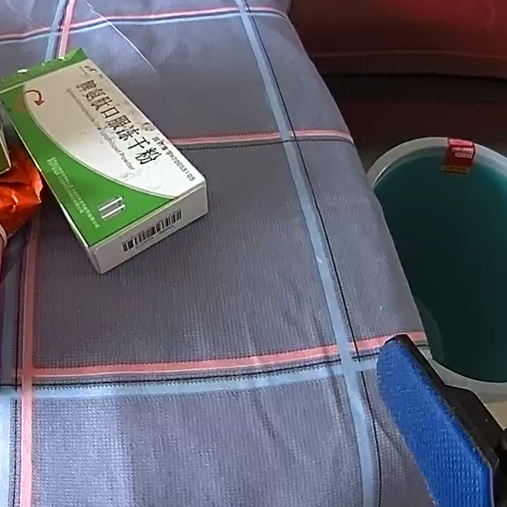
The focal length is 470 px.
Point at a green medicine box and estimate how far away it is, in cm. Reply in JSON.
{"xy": [104, 158], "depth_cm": 25.3}
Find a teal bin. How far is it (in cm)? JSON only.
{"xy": [477, 256], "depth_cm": 42.9}
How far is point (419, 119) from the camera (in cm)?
73.5
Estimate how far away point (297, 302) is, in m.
0.238
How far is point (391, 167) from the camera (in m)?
0.364
